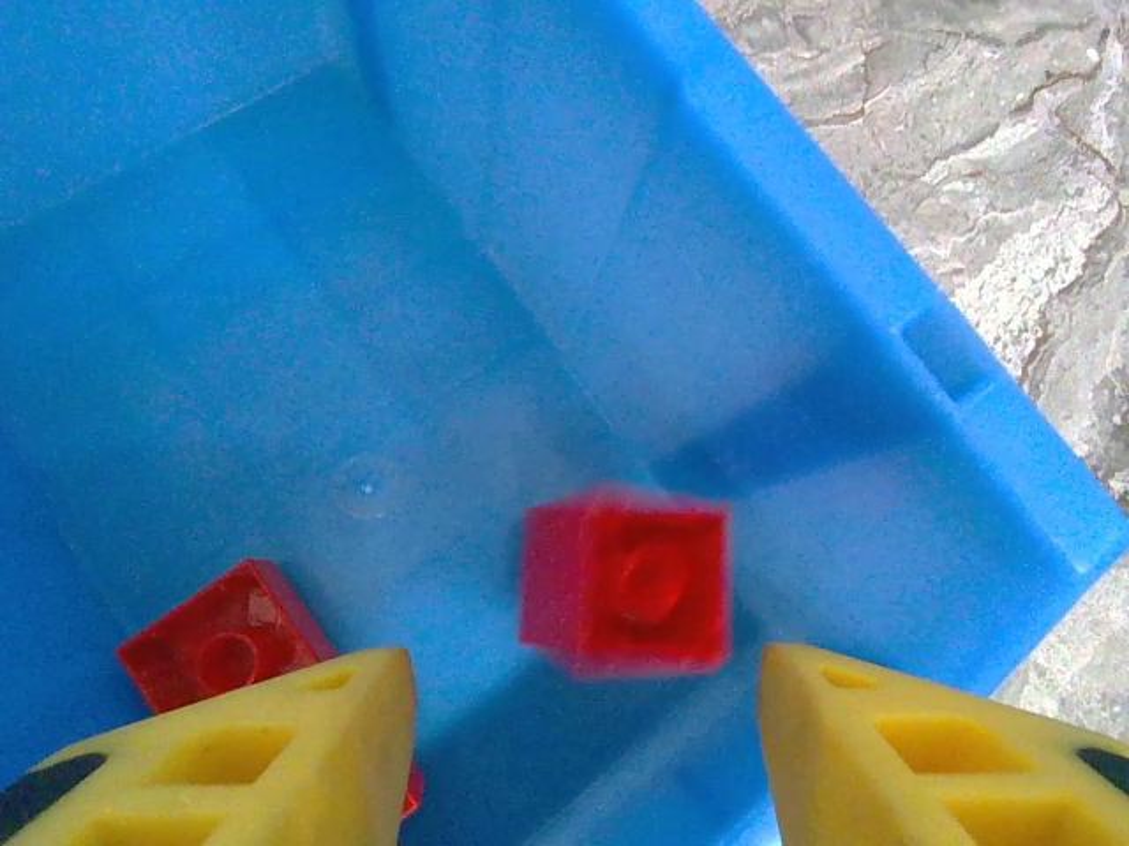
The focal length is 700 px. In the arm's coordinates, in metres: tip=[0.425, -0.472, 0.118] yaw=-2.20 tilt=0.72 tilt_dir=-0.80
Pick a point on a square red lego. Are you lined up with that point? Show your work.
Square red lego: at (244, 630)
Where the gripper would land if lowered vertically: (536, 651)
Offset right in the picture ≈ -0.065 m
Offset up in the picture ≈ 0.005 m
Picture right, in the arm's axes = (cos(yaw), sin(yaw)) = (cos(-2.20), sin(-2.20)) = (-0.589, -0.808)
Picture up, in the arm's axes = (-sin(yaw), cos(yaw)) = (0.808, -0.589)
Move = offset right · picture right + offset up · picture up = -0.065 · (-0.589, -0.808) + 0.005 · (0.808, -0.589) = (0.042, 0.050) m
New position = tip + move = (0.425, -0.472) + (0.042, 0.050) = (0.467, -0.422) m
Distance to move = √(0.042² + 0.050²) = 0.065 m
Lined up (within 0.02 m)? 0.065 ≥ 0.02, so no
